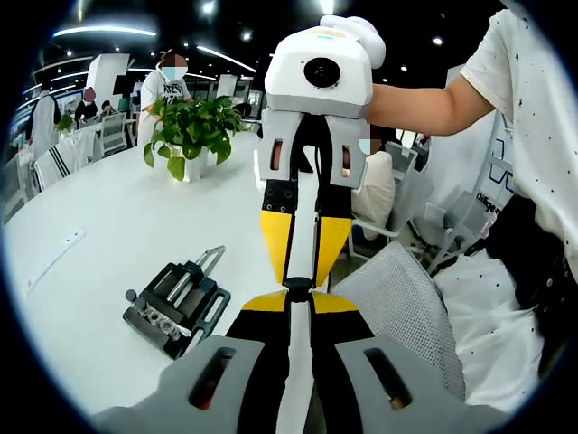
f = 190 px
Query: Report the depth value at the spot at [297, 284]. [cm] Answer in JSON.
Result: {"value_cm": 12}
Query: From where this photo was taken, how far away is pixel [296, 334]? [cm] Answer in JSON.
Result: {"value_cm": 25}
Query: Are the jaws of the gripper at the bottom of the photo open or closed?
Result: The gripper appears closed, with its fingertips meeting in the middle.
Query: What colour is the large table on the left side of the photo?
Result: The table is white.
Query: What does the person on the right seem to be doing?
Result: The person seems to be holding up a second handheld gripper so that it faces the one with the camera.
